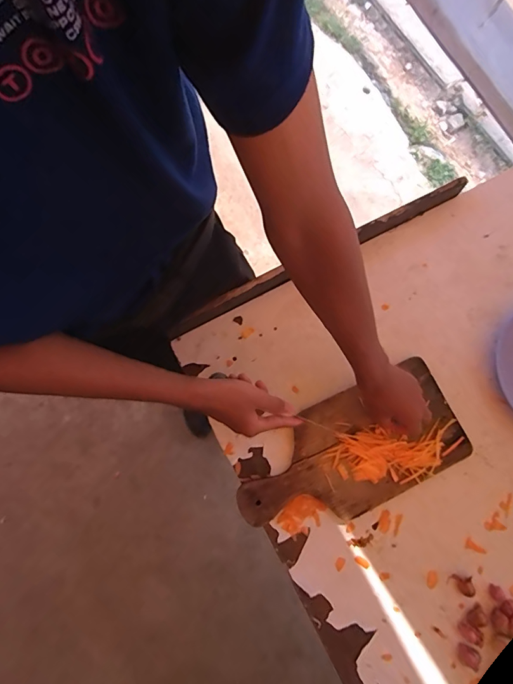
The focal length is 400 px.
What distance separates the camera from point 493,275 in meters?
0.66

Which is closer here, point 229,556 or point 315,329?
point 315,329

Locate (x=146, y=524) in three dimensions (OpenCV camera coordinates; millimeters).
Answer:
(-354, 587, 1288)

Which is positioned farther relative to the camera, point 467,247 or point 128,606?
point 128,606

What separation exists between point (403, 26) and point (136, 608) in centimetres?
260.5

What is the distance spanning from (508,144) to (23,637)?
2662 millimetres

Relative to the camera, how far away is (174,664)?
125.8 cm

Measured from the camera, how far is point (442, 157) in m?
1.69

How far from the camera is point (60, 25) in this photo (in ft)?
0.53

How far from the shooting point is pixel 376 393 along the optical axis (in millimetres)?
498

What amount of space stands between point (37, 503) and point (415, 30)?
2480 mm

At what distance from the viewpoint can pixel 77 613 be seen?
1.23 m

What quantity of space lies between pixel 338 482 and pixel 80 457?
108.4 cm

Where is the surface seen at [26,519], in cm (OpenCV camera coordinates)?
(-71.8, 55.4, 125.7)

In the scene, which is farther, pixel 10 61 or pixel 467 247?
pixel 467 247

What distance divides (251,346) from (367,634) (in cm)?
44.1

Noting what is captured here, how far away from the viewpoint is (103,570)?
4.129ft

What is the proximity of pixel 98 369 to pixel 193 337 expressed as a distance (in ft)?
0.76

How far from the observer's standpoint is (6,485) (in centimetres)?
132.0

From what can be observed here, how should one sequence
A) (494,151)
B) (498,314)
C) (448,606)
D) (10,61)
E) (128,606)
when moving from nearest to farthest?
1. (10,61)
2. (448,606)
3. (498,314)
4. (128,606)
5. (494,151)

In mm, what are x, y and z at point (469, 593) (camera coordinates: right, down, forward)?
(298, 352, 550)

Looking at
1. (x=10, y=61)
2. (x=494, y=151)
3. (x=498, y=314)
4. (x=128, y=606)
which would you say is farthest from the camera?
(x=494, y=151)

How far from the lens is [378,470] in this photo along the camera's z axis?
0.58 metres
